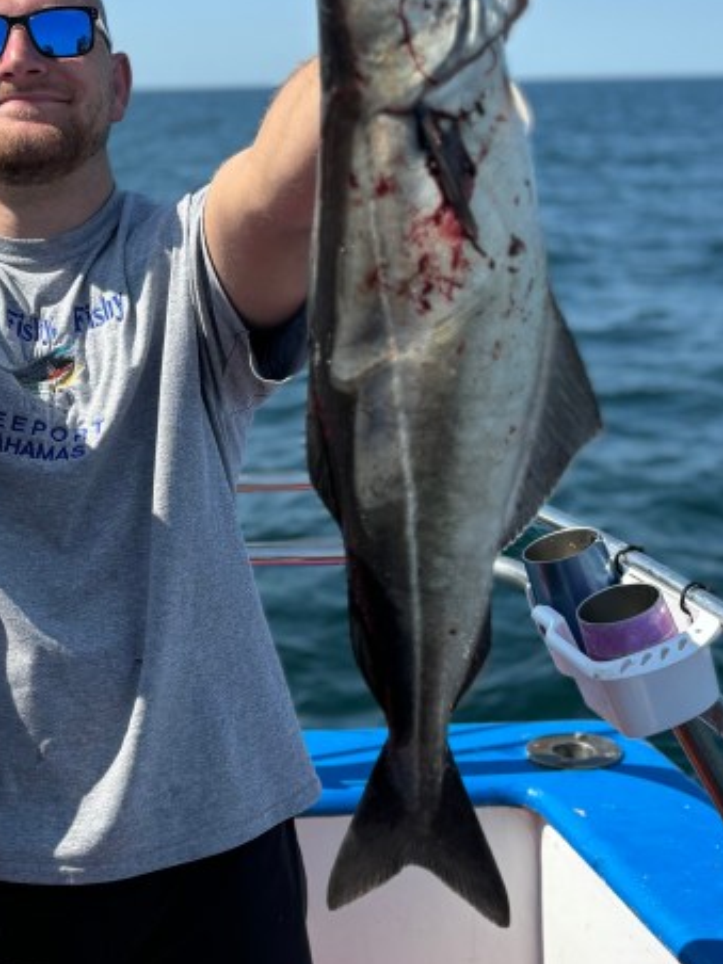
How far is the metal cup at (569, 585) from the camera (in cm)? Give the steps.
Edge pixels: (579, 527), (579, 642)
Real size: about 21.5 cm
Size in pixels = 642 - 527 = 115 px
Focal length: about 1540 px
Depth = focal length * real size / size in pixels = 1540 * 21.5 / 115 = 287.9 cm
